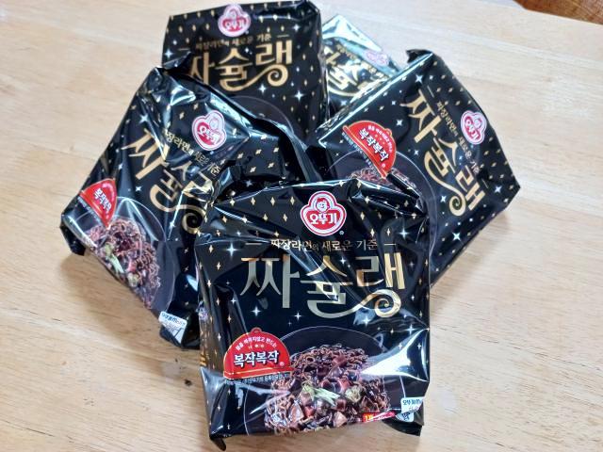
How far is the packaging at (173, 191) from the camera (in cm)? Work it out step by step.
Opposite edges: (299, 138), (162, 336)
True span ≈ 17.0 cm
Apparent span = √((299 − 162)² + (336 − 138)²) = 241 px
Focal length ≈ 440 px
Distance from the camera = focal length × true span / apparent span = 440 × 17.0 / 241 = 31.0 cm
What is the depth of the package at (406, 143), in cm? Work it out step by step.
Opposite edges: (365, 93), (487, 224)
True span ≈ 13.5 cm
Apparent span = √((487 − 365)² + (224 − 93)²) = 179 px
Distance from the camera = focal length × true span / apparent span = 440 × 13.5 / 179 = 33.2 cm
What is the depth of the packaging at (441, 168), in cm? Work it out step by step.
Opposite edges: (363, 94), (486, 225)
True span ≈ 13.6 cm
Apparent span = √((486 − 363)² + (225 − 94)²) = 180 px
Distance from the camera = focal length × true span / apparent span = 440 × 13.6 / 180 = 33.2 cm
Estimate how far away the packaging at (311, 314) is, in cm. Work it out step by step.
Opposite edges: (311, 183), (311, 431)
True span ≈ 15.9 cm
Apparent span = 431 − 183 = 248 px
Distance from the camera = focal length × true span / apparent span = 440 × 15.9 / 248 = 28.2 cm
